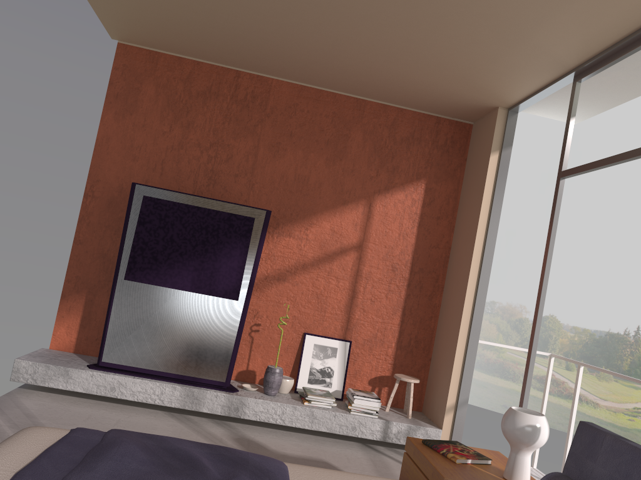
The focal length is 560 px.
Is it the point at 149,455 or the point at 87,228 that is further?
the point at 87,228

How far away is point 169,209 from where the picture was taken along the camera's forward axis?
4.75m

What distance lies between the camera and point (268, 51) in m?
4.72

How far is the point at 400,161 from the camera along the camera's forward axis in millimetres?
5425

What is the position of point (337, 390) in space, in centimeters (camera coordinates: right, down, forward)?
(15, 140, 516)

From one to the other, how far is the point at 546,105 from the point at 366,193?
5.75 feet

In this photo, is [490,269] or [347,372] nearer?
[490,269]

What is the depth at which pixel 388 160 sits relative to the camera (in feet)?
17.8

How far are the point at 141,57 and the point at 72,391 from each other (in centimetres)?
306

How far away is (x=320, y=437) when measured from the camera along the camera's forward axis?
4798 mm

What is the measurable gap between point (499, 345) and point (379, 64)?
8.61ft

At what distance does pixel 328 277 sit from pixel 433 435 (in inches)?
66.4

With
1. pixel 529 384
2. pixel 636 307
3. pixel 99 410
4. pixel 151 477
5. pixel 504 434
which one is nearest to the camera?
pixel 151 477

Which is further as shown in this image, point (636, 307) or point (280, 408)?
point (636, 307)

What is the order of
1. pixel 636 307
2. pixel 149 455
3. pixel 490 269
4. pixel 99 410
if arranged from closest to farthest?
pixel 149 455 < pixel 99 410 < pixel 490 269 < pixel 636 307

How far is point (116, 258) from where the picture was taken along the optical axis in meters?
5.06

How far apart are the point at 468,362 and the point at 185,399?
7.89 ft

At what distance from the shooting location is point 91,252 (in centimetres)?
504

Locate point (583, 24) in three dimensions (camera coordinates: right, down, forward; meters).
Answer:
(1.59, -1.30, 3.34)

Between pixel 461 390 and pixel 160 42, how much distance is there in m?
4.06

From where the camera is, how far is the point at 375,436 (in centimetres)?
470

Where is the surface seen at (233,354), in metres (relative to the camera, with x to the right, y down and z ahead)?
(-0.73, 0.97, 4.70)

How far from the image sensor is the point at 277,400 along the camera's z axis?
4.67 metres
